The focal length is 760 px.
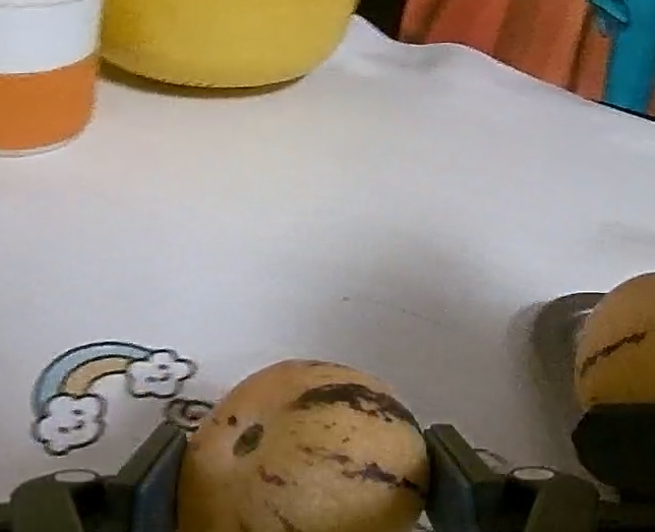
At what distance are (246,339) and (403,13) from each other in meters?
0.610

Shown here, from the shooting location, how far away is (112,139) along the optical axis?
357 millimetres

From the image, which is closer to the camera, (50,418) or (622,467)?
(622,467)

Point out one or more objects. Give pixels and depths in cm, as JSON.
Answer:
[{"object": "streaked fruit", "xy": [304, 478], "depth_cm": 12.7}, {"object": "white cloth", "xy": [297, 216], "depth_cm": 33.1}]

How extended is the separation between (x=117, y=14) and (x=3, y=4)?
9.3 centimetres

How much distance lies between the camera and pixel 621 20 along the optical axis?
0.762m

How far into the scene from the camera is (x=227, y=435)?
0.138m

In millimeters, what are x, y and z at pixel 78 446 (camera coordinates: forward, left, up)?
(204, 71, -52)

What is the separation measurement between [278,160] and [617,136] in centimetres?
25.5

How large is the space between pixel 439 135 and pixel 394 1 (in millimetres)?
402

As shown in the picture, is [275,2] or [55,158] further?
[275,2]

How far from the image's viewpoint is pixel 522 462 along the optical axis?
23.0 centimetres

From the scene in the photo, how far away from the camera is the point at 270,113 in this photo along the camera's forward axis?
41.3 cm

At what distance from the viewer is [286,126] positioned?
1.324 feet

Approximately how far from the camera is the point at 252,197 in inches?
13.19

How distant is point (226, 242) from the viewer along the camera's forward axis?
30.2 centimetres

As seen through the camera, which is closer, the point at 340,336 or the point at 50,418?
the point at 50,418

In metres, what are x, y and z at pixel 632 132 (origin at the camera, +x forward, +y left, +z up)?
(0.503, -0.218, 0.094)
